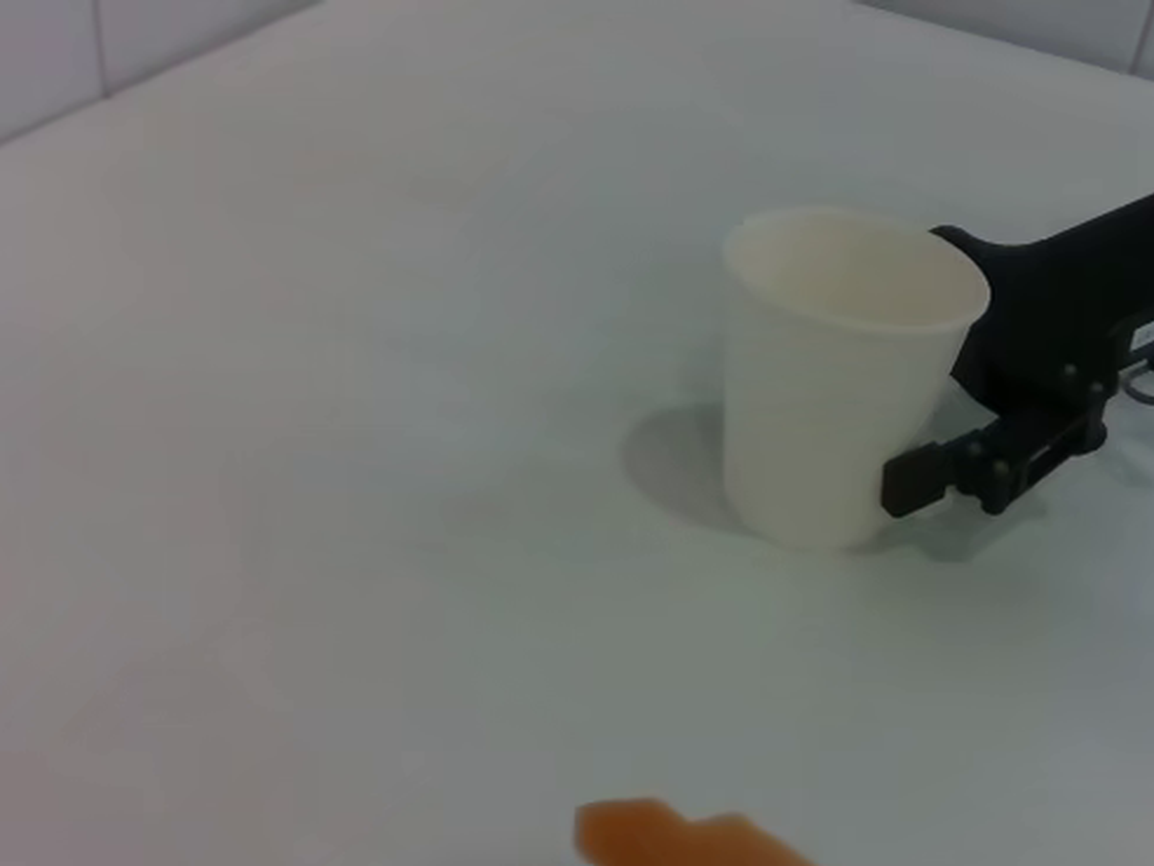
is the cup over 2.9cm wide
True or false?
Answer:
true
Figure out the length of the cup.
Answer:
about 9.8cm
I'd like the distance from the camera to the cup.
Answer:
about 42.5cm
